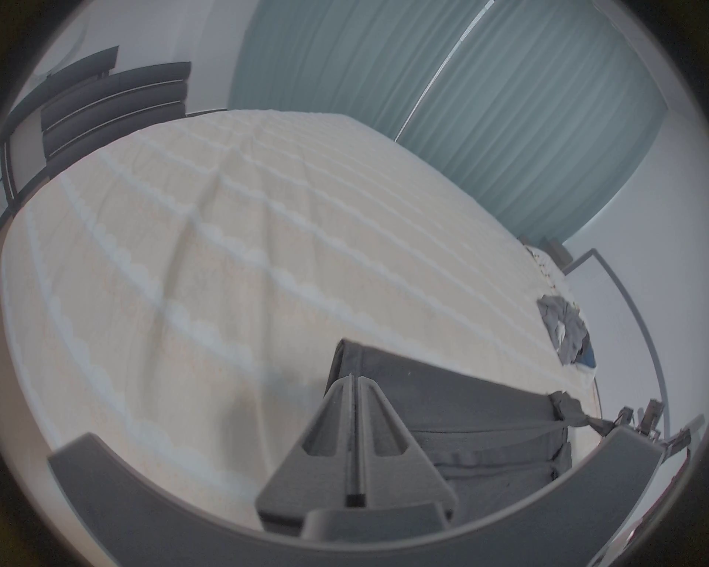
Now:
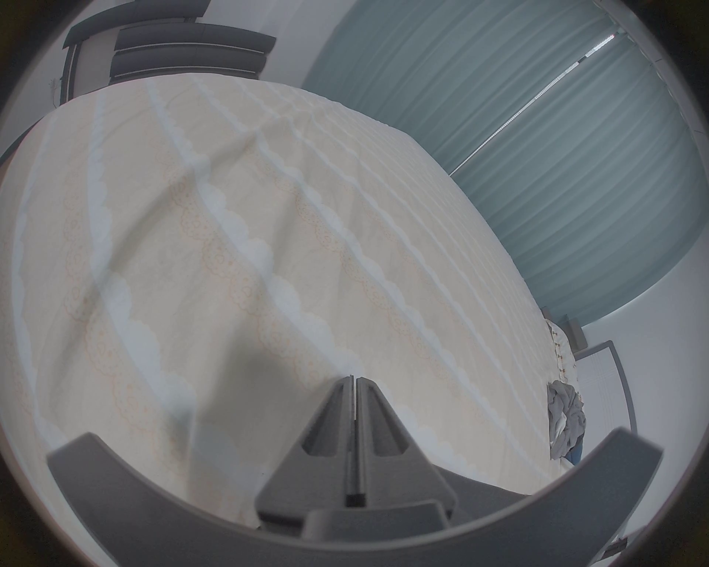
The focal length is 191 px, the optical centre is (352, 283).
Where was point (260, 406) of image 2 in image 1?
[290, 344]
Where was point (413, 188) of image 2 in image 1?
[357, 167]
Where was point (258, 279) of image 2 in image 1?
[264, 272]
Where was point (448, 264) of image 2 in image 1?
[402, 222]
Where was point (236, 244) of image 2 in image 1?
[241, 256]
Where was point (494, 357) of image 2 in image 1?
[464, 283]
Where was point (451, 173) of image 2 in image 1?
[396, 136]
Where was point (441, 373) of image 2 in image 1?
[413, 302]
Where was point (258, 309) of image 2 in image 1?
[270, 289]
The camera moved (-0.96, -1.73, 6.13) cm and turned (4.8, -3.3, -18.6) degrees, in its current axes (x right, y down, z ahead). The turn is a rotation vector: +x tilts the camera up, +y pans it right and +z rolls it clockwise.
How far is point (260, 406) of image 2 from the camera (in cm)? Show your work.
In image 1: (290, 344)
Lens distortion: too large to triangulate
Depth ≈ 7.7 cm
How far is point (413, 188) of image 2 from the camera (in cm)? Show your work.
In image 1: (357, 167)
Lens distortion: too large to triangulate
Depth ≈ 34.9 cm
